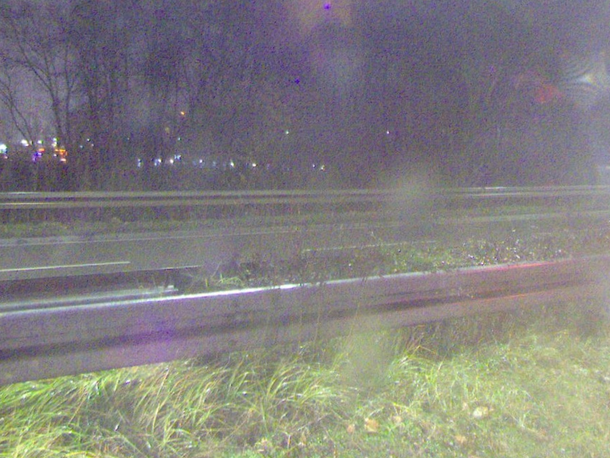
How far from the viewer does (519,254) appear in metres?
4.86

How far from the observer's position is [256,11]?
41.6 metres

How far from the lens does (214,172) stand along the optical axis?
2131cm

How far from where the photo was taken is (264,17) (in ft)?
134

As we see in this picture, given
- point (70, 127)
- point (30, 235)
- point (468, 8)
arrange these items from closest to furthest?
point (30, 235) < point (70, 127) < point (468, 8)

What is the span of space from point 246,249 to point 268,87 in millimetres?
18302

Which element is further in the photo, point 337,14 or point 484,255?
point 337,14

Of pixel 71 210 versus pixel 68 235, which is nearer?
pixel 68 235

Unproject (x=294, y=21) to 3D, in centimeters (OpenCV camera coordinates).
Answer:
(-78, -1402, 4850)

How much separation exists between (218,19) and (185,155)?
63.4 feet

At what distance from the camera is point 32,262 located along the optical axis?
9.04 m

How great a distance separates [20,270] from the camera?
8.29 metres

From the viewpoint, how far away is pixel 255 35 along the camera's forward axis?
4291 cm

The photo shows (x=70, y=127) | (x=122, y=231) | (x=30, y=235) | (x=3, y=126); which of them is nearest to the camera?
(x=30, y=235)

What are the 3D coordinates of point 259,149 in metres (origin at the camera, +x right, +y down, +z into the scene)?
(-1.36, -2.24, 20.37)

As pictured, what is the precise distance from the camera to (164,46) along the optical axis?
39.5m

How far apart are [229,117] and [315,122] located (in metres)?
3.20

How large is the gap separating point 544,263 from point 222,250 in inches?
87.0

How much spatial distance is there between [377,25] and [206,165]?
34.9 meters

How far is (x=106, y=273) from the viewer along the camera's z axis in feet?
27.4

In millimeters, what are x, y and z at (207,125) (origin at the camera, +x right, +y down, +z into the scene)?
(-3067, -3106, 21686)

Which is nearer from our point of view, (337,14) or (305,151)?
(305,151)

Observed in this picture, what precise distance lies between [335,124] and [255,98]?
3.27 metres
